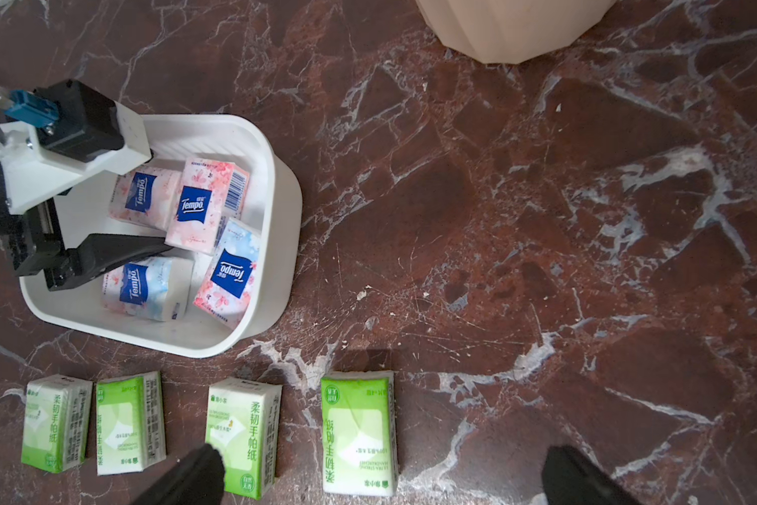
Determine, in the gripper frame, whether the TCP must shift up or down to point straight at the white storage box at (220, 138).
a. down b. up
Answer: b
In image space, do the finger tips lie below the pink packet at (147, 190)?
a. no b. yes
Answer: b
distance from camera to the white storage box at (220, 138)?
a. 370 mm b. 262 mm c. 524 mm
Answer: b
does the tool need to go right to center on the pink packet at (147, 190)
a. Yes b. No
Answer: b
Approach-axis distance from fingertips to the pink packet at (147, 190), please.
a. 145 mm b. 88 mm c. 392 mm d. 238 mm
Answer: d
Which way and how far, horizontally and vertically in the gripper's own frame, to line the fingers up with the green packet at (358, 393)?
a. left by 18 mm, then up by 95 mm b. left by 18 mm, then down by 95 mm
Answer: b
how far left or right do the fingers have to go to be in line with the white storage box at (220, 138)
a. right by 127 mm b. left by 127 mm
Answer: b
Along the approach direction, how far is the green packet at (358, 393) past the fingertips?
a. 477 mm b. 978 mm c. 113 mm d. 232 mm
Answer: c
